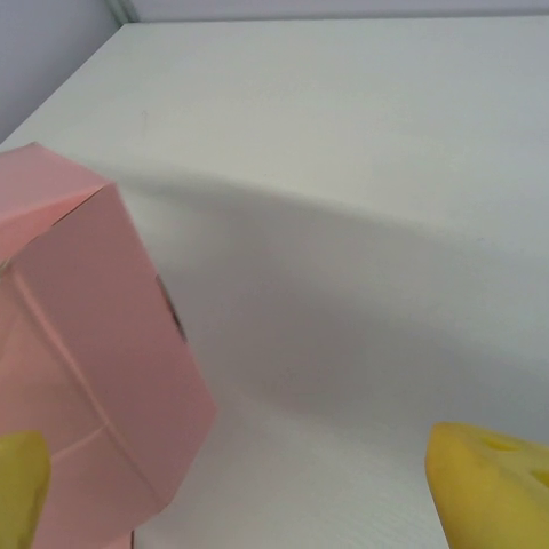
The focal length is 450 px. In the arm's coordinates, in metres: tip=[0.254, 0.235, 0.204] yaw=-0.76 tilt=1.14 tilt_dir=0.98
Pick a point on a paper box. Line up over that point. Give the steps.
Paper box: pixel (71, 351)
Where the gripper would land: (353, 544)
Offset right in the picture ≈ -0.049 m
Offset up in the picture ≈ 0.032 m
Picture right, in the arm's axes = (cos(yaw), sin(yaw)) = (cos(-0.76), sin(-0.76)) = (0.725, -0.689)
Picture up, in the arm's axes = (-sin(yaw), cos(yaw)) = (0.689, 0.725)
Move = offset right × picture right + offset up × picture up = -0.049 × (0.725, -0.689) + 0.032 × (0.689, 0.725) = (-0.013, 0.057) m
Target = tip + move = (0.254, 0.235) + (-0.013, 0.057) = (0.241, 0.292) m
Distance to move = √((-0.013)² + 0.057²) = 0.058 m
Already lined up (within 0.02 m)? 0.058 ≥ 0.02, so no
